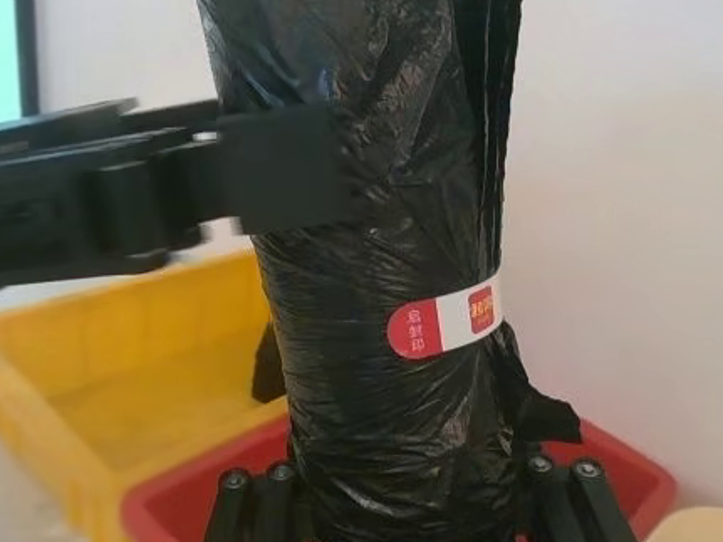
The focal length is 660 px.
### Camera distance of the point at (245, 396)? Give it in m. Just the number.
0.479

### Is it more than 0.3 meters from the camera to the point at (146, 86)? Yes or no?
yes

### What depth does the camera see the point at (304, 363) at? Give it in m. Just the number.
0.127

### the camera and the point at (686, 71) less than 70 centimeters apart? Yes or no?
yes

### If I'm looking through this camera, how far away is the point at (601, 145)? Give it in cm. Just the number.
34.4

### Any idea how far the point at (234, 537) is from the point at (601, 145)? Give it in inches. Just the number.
11.2

